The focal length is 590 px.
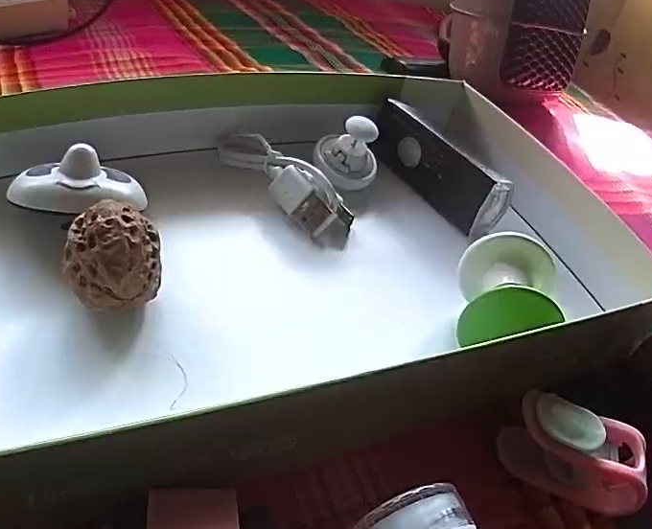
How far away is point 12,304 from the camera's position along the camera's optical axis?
0.504ft

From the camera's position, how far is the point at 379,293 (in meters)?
0.20

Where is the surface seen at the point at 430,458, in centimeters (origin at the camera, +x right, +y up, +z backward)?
(3.0, -5.0, -15.1)

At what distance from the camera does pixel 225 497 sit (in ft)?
0.36

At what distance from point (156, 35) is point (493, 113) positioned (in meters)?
0.22

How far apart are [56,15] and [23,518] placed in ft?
1.11

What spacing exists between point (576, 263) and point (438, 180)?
68 millimetres

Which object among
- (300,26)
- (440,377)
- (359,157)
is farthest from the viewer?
(300,26)

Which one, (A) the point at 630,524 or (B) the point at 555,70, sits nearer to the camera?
(A) the point at 630,524

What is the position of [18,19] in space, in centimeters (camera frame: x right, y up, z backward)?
(-18.3, 16.7, -32.0)

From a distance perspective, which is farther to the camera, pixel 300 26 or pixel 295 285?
pixel 300 26

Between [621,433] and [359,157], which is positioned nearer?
[621,433]

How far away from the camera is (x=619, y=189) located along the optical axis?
0.34 metres

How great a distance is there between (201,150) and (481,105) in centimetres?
13.4

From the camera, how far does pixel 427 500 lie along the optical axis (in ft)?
0.37

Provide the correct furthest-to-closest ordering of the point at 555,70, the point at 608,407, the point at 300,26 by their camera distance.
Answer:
the point at 300,26 → the point at 555,70 → the point at 608,407

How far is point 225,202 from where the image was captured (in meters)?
0.21

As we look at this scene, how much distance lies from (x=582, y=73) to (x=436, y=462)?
0.75m

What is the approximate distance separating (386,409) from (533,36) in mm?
304

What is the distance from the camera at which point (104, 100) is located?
20.2cm

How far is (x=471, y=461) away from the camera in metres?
0.15

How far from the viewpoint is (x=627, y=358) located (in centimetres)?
20.3

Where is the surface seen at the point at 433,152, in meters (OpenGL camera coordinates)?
(0.045, 0.046, -0.239)
